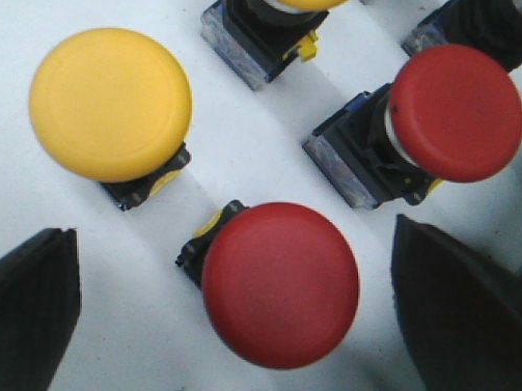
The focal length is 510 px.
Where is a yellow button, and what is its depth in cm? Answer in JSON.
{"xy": [111, 92], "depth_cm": 12.2}
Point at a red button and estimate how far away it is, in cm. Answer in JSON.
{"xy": [279, 274], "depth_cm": 12.0}
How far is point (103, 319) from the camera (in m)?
0.181
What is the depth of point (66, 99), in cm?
12.0
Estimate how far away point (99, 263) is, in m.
0.185
